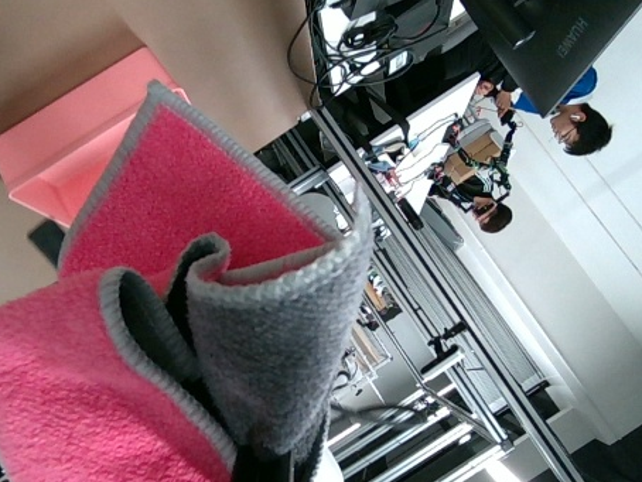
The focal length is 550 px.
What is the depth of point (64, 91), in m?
0.90
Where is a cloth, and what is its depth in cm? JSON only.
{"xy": [185, 341], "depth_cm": 16.6}
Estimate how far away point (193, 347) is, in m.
0.17
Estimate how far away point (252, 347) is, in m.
0.14
